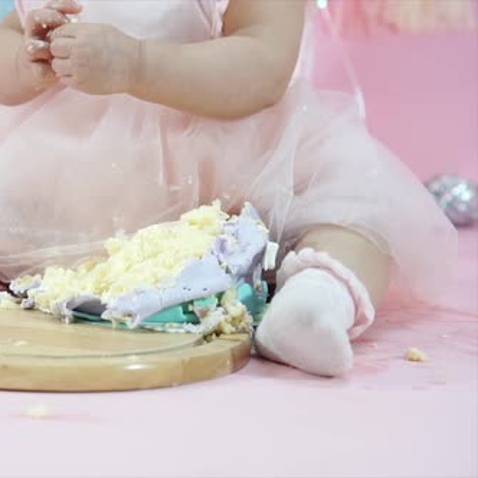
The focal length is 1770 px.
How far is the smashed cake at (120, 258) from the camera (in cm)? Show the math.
Edge pixels: (13, 293), (228, 217)
True size ≈ 14.5 cm
Size in the image = sqrt((228 - 13)^2 + (293 - 217)^2) = 228 px
Distance = focal length * true size / size in the image = 1770 * 14.5 / 228 = 112.6 cm
